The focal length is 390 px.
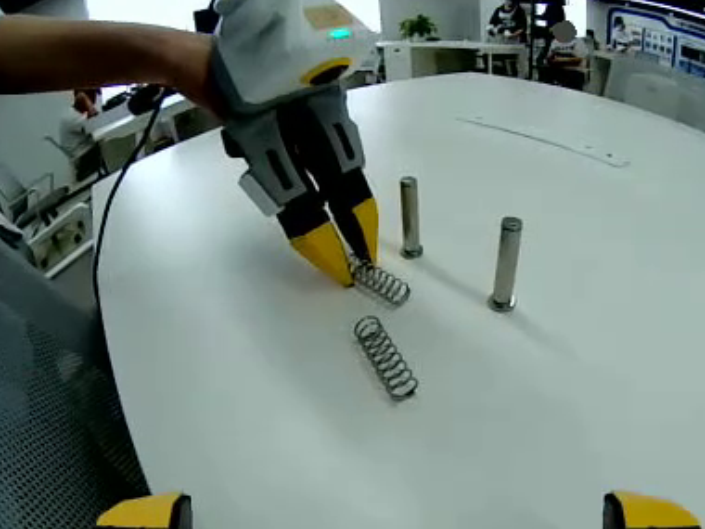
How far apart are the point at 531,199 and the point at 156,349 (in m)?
0.34

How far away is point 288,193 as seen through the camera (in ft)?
0.75

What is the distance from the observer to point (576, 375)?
17.4 centimetres

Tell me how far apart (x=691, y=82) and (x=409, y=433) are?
1.14 m

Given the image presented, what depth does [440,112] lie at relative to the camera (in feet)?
2.20

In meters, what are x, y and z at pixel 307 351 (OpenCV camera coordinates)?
(-0.026, 0.049, 0.217)

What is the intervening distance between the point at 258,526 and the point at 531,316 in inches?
7.40

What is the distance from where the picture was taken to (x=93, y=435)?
19.6 cm

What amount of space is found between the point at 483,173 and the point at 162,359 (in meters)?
0.36

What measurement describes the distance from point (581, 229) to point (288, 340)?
0.26m

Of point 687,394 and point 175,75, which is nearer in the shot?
point 687,394

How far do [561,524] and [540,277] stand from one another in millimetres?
169

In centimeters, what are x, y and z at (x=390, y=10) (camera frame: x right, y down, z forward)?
(40.3, -360.9, 466.1)

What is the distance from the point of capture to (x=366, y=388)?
190 mm

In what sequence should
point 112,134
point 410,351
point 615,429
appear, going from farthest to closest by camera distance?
1. point 112,134
2. point 410,351
3. point 615,429

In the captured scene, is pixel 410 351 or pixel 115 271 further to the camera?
pixel 115 271

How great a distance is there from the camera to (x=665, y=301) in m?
0.21

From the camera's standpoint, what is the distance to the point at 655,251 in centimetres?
25.6

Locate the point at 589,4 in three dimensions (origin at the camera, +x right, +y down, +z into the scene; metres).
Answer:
(3.616, -4.508, 4.526)

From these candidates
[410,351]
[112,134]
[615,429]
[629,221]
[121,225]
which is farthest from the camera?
[112,134]

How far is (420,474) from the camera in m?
0.15

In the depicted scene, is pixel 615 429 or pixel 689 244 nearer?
pixel 615 429

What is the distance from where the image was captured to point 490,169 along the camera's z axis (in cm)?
41.3
